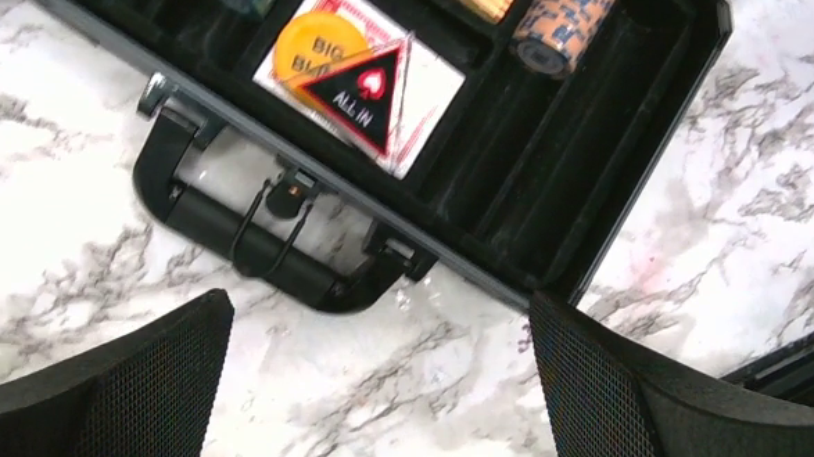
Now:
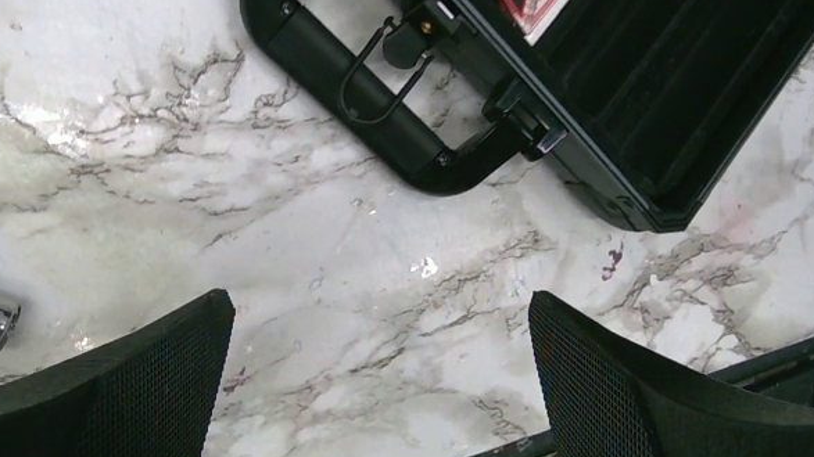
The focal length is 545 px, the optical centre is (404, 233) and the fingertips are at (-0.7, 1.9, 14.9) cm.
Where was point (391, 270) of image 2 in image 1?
[313, 381]
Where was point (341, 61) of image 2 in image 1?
[230, 226]
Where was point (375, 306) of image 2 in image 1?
[303, 414]
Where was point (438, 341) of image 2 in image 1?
[368, 433]
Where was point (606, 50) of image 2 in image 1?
[487, 153]
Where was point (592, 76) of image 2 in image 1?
[475, 180]
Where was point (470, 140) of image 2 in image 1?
[361, 267]
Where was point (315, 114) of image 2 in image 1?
[221, 264]
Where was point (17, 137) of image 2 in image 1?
out of view
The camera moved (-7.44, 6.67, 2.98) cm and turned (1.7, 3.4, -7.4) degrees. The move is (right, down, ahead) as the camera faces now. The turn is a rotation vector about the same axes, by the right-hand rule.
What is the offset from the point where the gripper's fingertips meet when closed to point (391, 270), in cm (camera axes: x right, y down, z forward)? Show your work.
In image 1: (313, 381)
Lens distortion: small
Corrected for the turn = (313, 381) rotated by (-1.7, -3.4, 7.4) degrees = (259, 385)
Shift in x = 259 - 391 = -132 px
Pixels from centre = 259 - 404 = -145 px
Depth = (focal length * move right - pixels from centre * move ahead) / shift = (545 * (-7.44) - (-145) * 2.98) / (-132) = (-4054.8 - (-432.1)) / (-132) = -3622.7 / (-132) = 27.4 cm
Right of the camera = (x - centre x) * depth / focal length = (391 - 404) * 27.4 / 545 = -0.7 cm
Down from the camera = (y - centre y) * depth / focal length = (270 - 233) * 27.4 / 545 = 1.9 cm
From the fingertips = (right, down, depth) - fingertips = (-0.7, 1.9, 27.4) - (-0.7, 1.9, 14.9) = (0.0, 0.0, 12.5) cm
Would the fingertips close on that exact spot? no
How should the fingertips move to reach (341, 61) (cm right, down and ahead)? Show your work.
In image 1: (230, 226)
Lens distortion: small
Corrected for the turn = (230, 226) rotated by (-1.7, -3.4, 7.4) degrees = (195, 217)
Shift in y = 217 - 61 = 156 px
Pixels from centre = 217 - 233 = -16 px
Depth = (focal length * move down - pixels from centre * move ahead) / shift = (545 * 6.67 - (-16) * 2.98) / 156 = (3635.15 - (-47.68)) / 156 = 3682.83 / 156 = 23.6 cm
Right of the camera = (x - centre x) * depth / focal length = (341 - 404) * 23.6 / 545 = -2.7 cm
Down from the camera = (y - centre y) * depth / focal length = (61 - 233) * 23.6 / 545 = -7.4 cm
From the fingertips = (right, down, depth) - fingertips = (-2.7, -7.4, 23.6) - (-0.7, 1.9, 14.9) = (-2.0, -9.3, 8.7) cm
Would the fingertips close on that exact spot? no
